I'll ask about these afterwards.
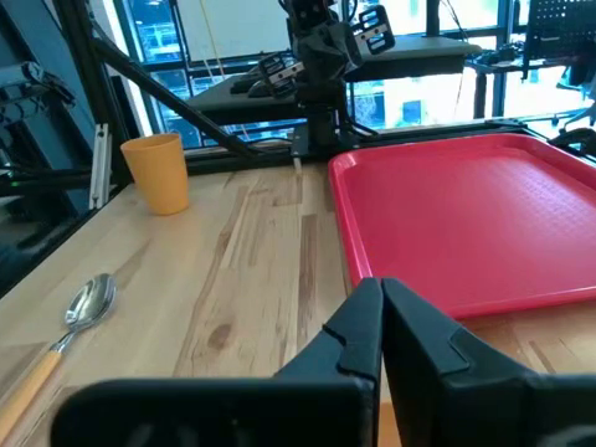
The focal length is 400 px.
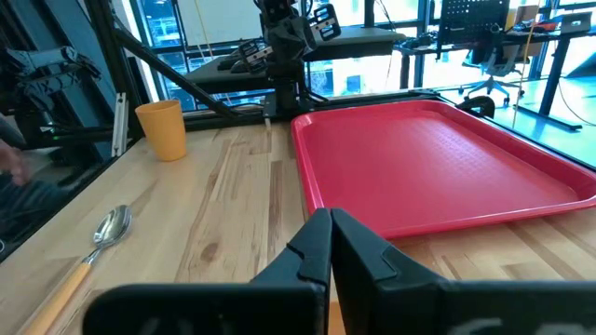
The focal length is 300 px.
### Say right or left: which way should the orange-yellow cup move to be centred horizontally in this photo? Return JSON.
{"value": "right"}

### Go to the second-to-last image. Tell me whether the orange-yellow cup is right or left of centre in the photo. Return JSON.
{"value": "left"}

